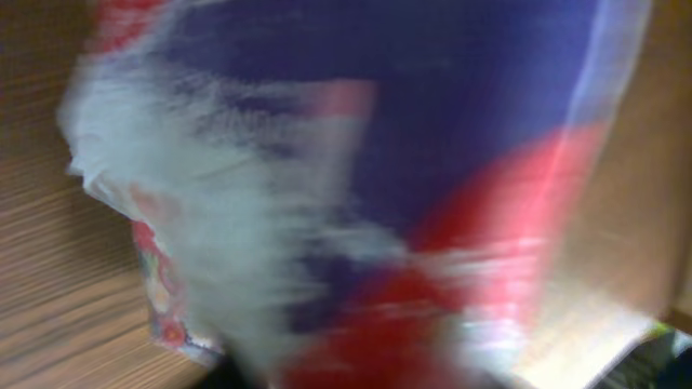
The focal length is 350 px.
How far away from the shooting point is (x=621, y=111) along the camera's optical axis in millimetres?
292

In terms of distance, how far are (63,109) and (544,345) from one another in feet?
1.34

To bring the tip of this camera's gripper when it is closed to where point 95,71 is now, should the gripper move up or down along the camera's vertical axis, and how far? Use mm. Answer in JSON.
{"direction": "up", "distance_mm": 78}

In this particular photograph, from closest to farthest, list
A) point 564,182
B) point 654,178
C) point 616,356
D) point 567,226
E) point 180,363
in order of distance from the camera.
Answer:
point 180,363 → point 564,182 → point 567,226 → point 654,178 → point 616,356

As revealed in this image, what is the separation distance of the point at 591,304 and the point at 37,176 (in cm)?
45.9

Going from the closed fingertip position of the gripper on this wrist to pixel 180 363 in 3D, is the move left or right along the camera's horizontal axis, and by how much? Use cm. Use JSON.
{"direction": "left", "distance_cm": 7.9}

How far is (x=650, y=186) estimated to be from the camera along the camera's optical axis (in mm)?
354

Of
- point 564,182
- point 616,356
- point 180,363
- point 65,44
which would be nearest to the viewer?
point 65,44

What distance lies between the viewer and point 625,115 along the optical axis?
0.972ft

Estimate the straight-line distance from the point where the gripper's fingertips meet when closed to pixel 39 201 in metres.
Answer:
0.12

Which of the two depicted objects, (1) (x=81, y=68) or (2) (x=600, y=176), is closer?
(1) (x=81, y=68)

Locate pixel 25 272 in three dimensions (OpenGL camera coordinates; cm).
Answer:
(-12.0, -3.0, -13.1)

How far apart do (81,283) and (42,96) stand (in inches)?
2.87

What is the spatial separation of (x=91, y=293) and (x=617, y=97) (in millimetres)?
377

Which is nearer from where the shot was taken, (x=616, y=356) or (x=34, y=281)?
(x=34, y=281)

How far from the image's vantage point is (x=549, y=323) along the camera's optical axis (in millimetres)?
333

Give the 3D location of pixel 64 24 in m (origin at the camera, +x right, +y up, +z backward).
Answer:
(-0.094, 0.057, -0.118)

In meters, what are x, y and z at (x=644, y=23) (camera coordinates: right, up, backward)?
(0.236, 0.133, -0.272)

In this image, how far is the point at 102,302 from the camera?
14.6 cm

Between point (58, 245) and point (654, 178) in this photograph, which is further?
point (654, 178)

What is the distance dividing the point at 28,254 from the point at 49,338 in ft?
0.12

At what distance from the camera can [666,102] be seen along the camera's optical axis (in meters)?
0.32

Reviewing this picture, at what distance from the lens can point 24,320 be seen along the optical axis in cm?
13.5

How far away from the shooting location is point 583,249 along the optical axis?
324 millimetres

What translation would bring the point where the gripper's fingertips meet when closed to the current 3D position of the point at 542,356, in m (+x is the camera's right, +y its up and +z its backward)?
(0.198, -0.127, -0.250)

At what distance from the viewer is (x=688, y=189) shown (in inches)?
15.73

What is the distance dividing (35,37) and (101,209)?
62mm
